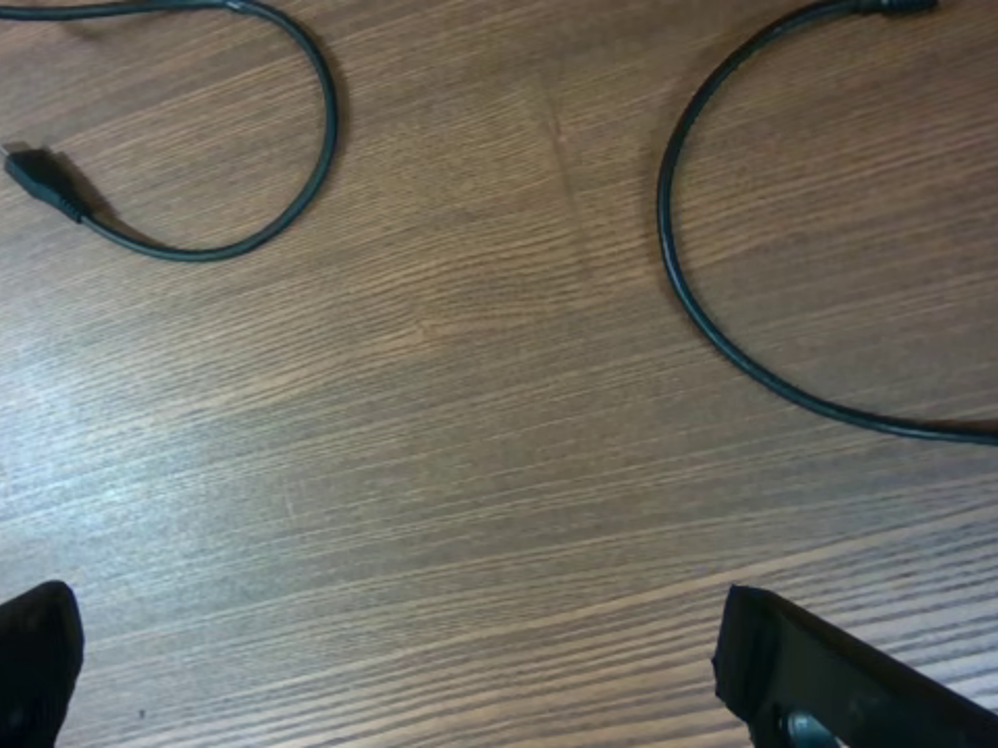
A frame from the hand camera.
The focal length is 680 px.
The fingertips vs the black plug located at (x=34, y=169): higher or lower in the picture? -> lower
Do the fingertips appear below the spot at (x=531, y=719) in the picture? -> no
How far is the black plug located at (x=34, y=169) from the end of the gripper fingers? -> 30.2 centimeters
